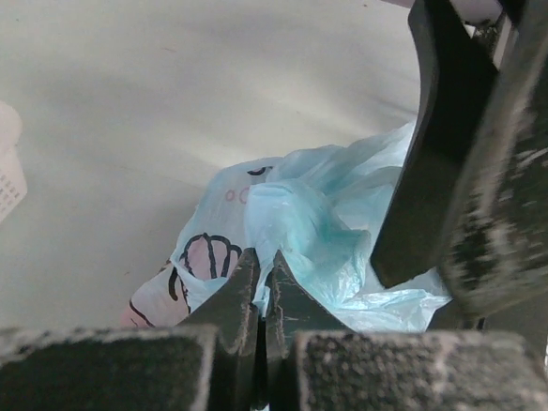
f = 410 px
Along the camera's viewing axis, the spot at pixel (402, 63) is 57.0 cm out.
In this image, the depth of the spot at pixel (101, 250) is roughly 41.9 cm.
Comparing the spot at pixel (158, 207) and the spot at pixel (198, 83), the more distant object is the spot at pixel (198, 83).
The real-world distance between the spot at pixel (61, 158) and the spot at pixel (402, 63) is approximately 46.6 cm.
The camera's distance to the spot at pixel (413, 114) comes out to 52.3 cm.
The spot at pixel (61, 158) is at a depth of 47.8 cm.
